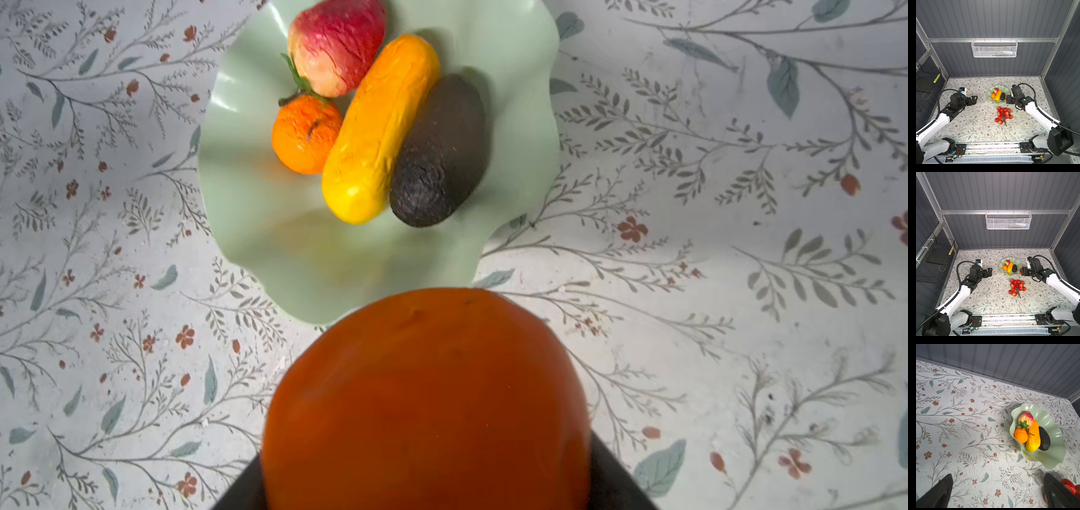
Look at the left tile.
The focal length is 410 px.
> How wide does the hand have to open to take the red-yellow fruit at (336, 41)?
approx. 2.5 in
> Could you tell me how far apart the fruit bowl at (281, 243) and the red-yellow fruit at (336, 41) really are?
approx. 4.7 in
